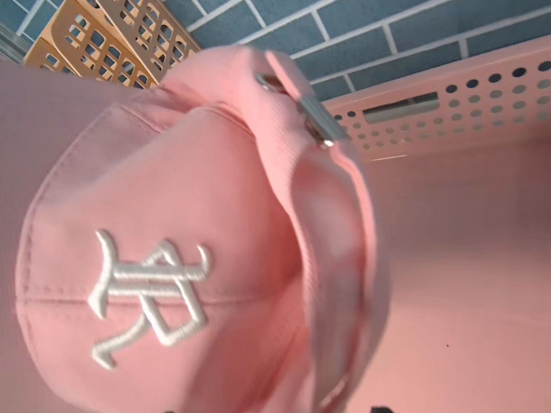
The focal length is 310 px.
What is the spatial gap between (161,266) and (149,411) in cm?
4.8

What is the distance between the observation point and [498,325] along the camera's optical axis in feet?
0.768

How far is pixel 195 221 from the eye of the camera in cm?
10.8

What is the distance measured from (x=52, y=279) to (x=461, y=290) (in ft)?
0.930

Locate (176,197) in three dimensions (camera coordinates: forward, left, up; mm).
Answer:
(110, 35, 3)

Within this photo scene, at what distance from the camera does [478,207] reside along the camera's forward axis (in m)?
0.288

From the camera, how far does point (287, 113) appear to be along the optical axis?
0.338 feet

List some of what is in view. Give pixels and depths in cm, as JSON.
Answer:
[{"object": "silver buckle", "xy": [318, 115], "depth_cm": 10.5}]

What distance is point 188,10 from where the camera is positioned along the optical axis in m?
0.414

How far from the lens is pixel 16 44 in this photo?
55.5cm

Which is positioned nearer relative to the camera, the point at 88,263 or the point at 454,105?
the point at 88,263

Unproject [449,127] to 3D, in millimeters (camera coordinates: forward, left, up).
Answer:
(320, -169, 70)

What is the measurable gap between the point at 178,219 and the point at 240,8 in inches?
14.11

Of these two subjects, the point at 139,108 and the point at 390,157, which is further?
the point at 390,157

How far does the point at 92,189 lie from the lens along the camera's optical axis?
0.108m

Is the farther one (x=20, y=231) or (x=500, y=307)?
(x=500, y=307)

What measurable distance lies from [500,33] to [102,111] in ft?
1.182

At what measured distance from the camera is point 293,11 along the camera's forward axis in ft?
1.240
